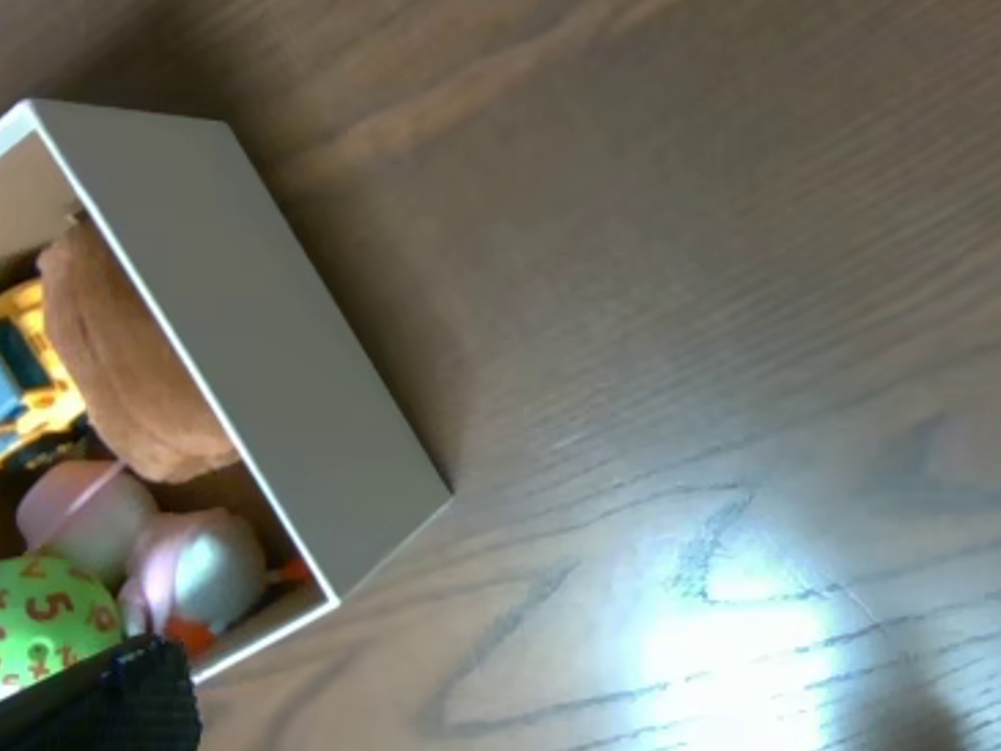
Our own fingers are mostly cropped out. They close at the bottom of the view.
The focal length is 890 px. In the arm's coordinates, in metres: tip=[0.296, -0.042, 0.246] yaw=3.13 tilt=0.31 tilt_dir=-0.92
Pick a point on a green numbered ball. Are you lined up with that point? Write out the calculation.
Green numbered ball: at (23, 618)
Where the gripper would land: (735, 359)
Error right in the picture ≈ -0.253 m
Error up in the picture ≈ -0.093 m
Picture right, in the arm's axes = (cos(yaw), sin(yaw)) = (cos(3.13), sin(3.13)) = (-1.000, 0.012)
Picture up, in the arm's axes = (-sin(yaw), cos(yaw)) = (-0.012, -1.000)
Move = error right · picture right + error up · picture up = -0.253 · (-1.000, 0.012) + (-0.093) · (-0.012, -1.000) = (0.254, 0.090) m
New position = tip + move = (0.296, -0.042) + (0.254, 0.090) = (0.550, 0.048) m
Distance to move = √(0.254² + 0.090²) = 0.269 m
Lined up (within 0.02 m)? 0.269 ≥ 0.02, so no
